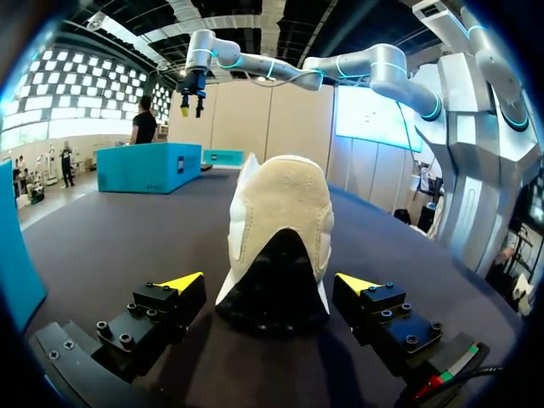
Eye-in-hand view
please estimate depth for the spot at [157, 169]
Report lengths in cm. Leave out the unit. 40.6
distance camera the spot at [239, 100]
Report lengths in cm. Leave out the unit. 207.4
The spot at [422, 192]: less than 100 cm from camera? no
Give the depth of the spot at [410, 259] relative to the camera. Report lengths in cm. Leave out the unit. 21.8
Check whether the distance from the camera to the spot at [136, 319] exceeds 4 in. no
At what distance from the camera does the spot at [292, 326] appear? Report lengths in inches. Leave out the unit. 4.1
